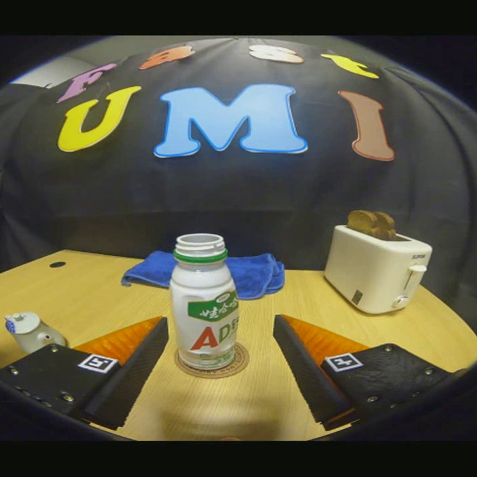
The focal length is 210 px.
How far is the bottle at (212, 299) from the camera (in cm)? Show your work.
True size ≈ 5.8 cm
Edges: (172, 305), (237, 297)
Size in the image = √((237 - 172)² + (305 - 297)²) = 65 px
Depth = focal length · true size / size in the image = 210 · 5.8 / 65 = 18.7 cm
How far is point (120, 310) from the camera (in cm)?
32.0
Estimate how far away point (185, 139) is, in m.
0.447
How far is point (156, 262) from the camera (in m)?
0.469
